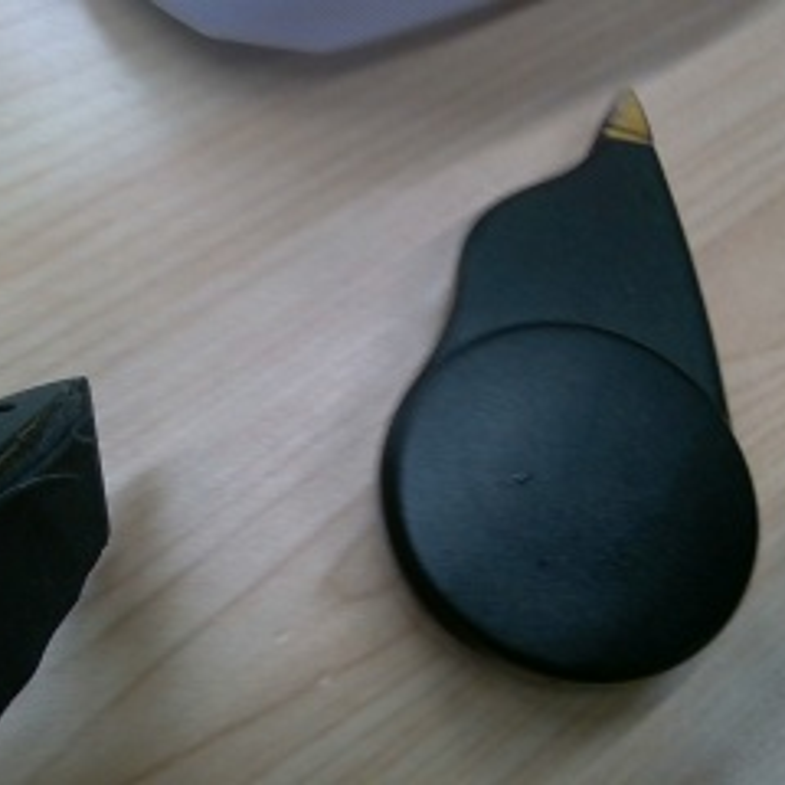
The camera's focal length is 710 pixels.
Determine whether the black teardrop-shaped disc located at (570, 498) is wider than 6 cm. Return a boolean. false
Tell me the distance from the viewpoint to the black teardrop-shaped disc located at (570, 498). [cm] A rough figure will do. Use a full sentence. The camera is separated from the black teardrop-shaped disc located at (570, 498) by 9 cm.
